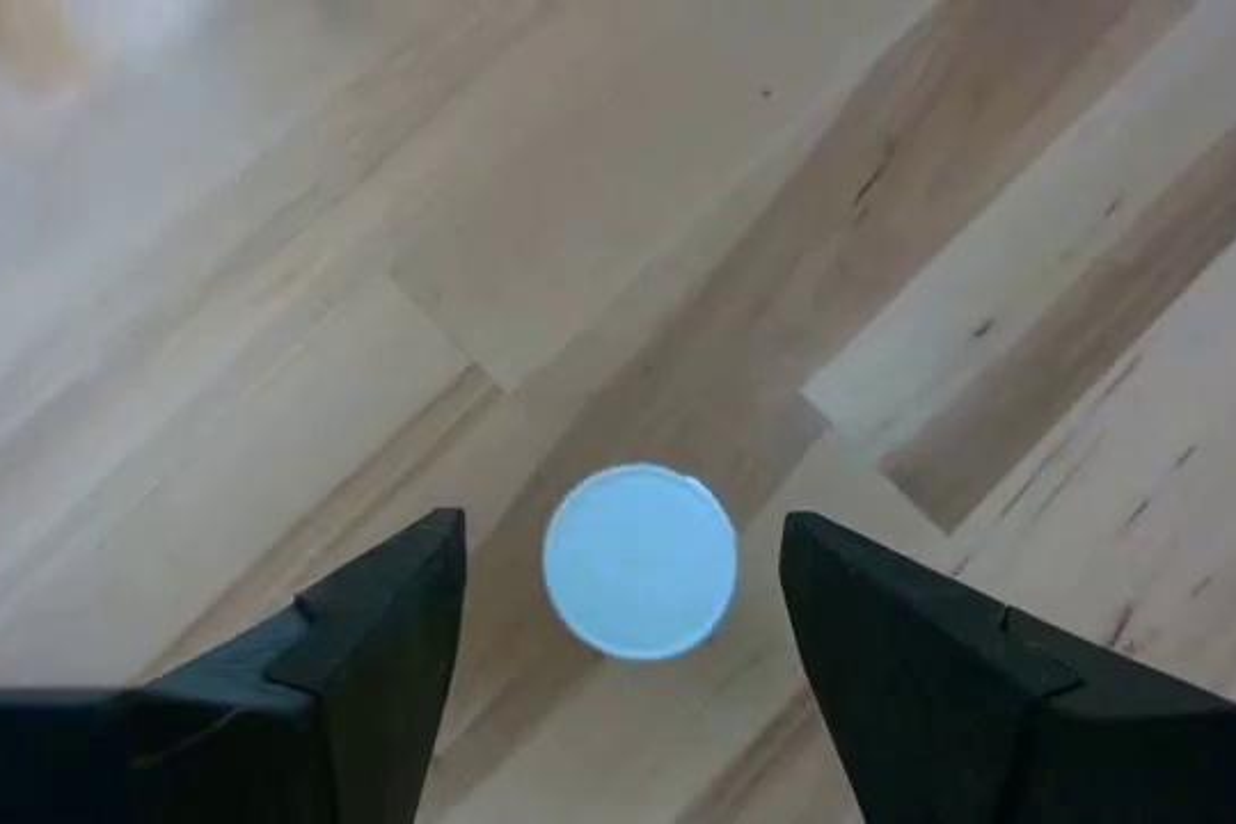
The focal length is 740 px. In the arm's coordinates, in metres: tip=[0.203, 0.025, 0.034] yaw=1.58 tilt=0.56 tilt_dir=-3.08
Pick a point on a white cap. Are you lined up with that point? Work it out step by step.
White cap: pixel (639, 536)
Going straight down, the gripper lands at: (638, 547)
Error right in the picture ≈ 0.000 m
Error up in the picture ≈ 0.001 m
Picture right, in the arm's axes = (cos(yaw), sin(yaw)) = (cos(1.58), sin(1.58)) = (-0.009, 1.000)
Picture up, in the arm's axes = (-sin(yaw), cos(yaw)) = (-1.000, -0.009)
Move = error right × picture right + error up × picture up = 0.000 × (-0.009, 1.000) + 0.001 × (-1.000, -0.009) = (-0.001, 0.000) m
New position = tip + move = (0.203, 0.025) + (-0.001, 0.000) = (0.202, 0.025) m
Length of the move = √((-0.001)² + 0.000²) = 0.001 m
Lined up (within 0.02 m)? 0.001 < 0.02, so yes
